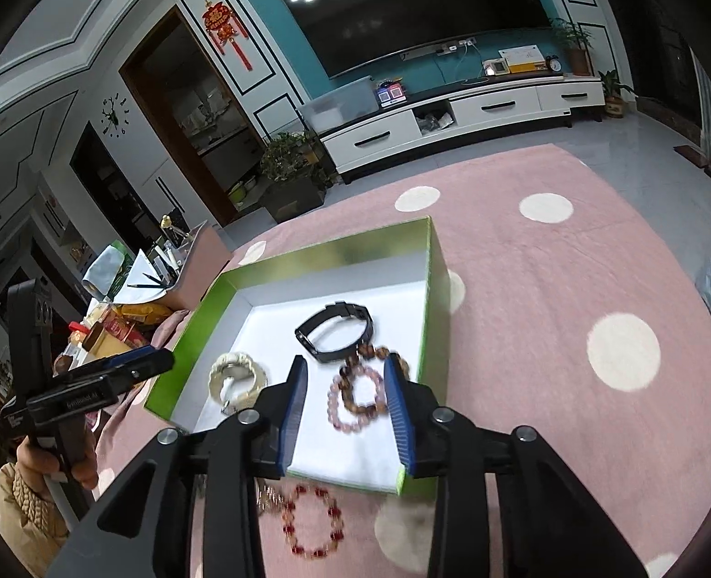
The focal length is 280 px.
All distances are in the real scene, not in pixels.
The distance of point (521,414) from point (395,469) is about 0.09 m.
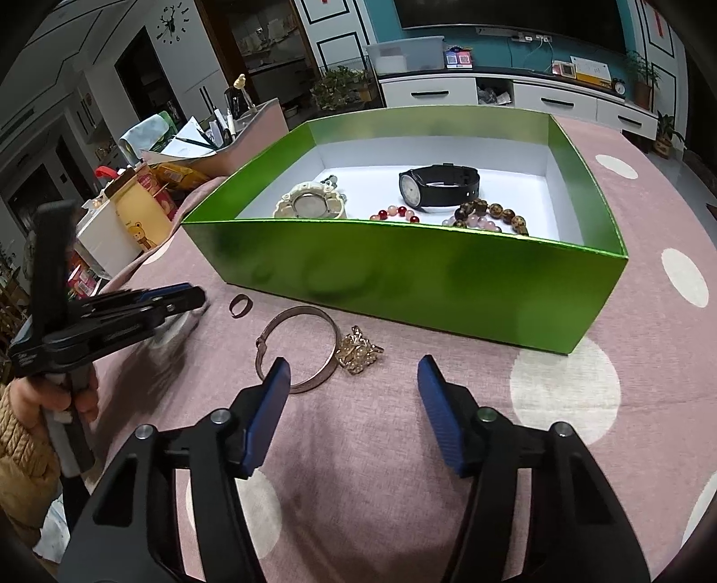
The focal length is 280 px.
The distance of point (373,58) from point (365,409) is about 1.86 m.
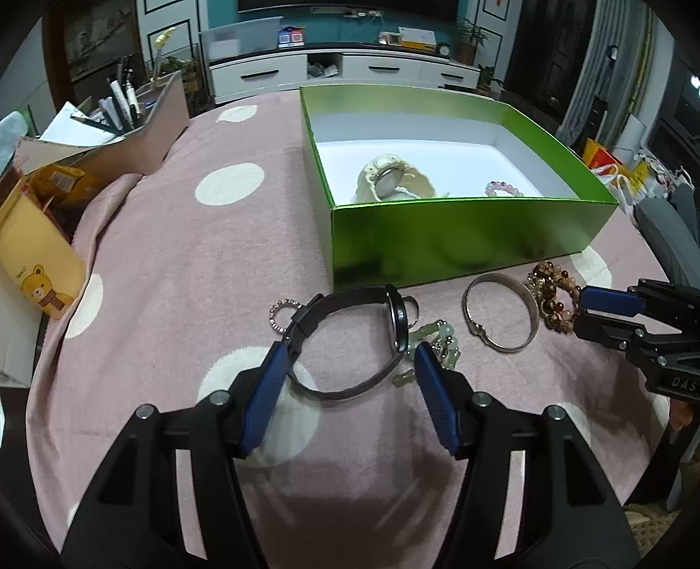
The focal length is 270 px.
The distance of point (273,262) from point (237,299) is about 0.04 m.
